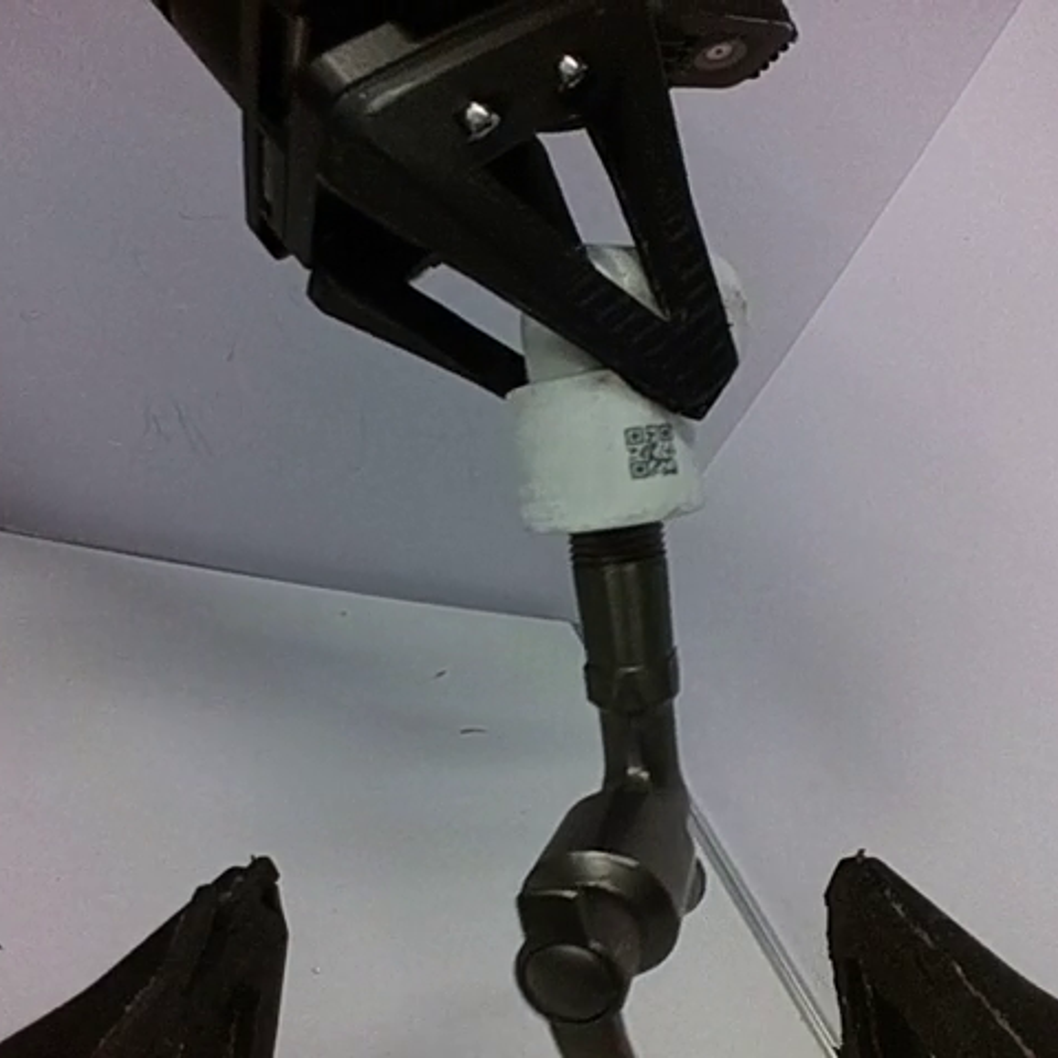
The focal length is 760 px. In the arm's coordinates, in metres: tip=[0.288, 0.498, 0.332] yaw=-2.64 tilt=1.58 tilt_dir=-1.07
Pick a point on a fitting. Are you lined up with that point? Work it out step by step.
Fitting: at (602, 463)
Spot straight below the gripper: below the image
Error right in the image ≈ -0.013 m
Error up in the image ≈ 0.064 m
Image right, in the arm's axes = (cos(yaw), sin(yaw)) = (cos(-2.64), sin(-2.64)) = (-0.877, -0.481)
Image up, in the arm's axes = (-sin(yaw), cos(yaw)) = (0.481, -0.877)
Move = error right * image right + error up * image up = -0.013 * (-0.877, -0.481) + 0.064 * (0.481, -0.877) = (0.042, -0.050) m
Goal = tip + move = (0.288, 0.498) + (0.042, -0.050) = (0.330, 0.448) m
Length of the move = sqrt(0.042^2 + (-0.050)^2) = 0.065 m
Lined up (within 0.02 m)? 0.065 >= 0.02, so no
